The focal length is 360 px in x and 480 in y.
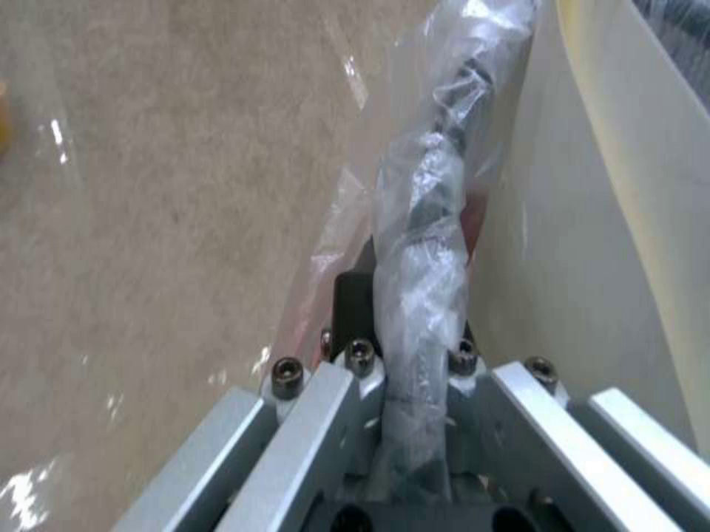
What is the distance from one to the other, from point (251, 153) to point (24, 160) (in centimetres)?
29.8

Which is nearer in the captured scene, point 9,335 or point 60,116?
point 9,335

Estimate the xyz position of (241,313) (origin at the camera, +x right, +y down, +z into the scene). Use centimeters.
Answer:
(-16.6, 5.5, 52.4)

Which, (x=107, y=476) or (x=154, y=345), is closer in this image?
(x=107, y=476)

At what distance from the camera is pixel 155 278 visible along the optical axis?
489 mm

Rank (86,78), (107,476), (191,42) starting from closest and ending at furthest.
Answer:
1. (107,476)
2. (86,78)
3. (191,42)

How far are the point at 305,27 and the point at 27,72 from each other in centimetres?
47.6

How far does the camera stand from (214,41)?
2.146 feet

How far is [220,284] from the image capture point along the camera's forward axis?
0.524 m

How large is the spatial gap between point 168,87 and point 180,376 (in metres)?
0.357

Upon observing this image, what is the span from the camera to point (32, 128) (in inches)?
18.87

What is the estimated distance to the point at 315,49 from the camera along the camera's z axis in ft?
2.488

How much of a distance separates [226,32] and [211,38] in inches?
1.25

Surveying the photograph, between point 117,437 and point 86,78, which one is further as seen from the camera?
point 86,78

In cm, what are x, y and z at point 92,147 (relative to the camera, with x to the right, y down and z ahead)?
(-37.3, -12.4, 50.6)

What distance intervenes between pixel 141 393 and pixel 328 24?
66.8 cm

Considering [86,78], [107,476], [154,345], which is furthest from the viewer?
[86,78]

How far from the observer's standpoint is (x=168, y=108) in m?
0.574

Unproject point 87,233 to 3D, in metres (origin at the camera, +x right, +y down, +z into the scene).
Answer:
(-0.353, -0.029, 0.470)

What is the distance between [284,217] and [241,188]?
0.077 meters

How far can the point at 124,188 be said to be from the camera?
1.664ft

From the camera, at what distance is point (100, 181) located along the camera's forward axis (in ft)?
1.629

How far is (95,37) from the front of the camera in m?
0.558
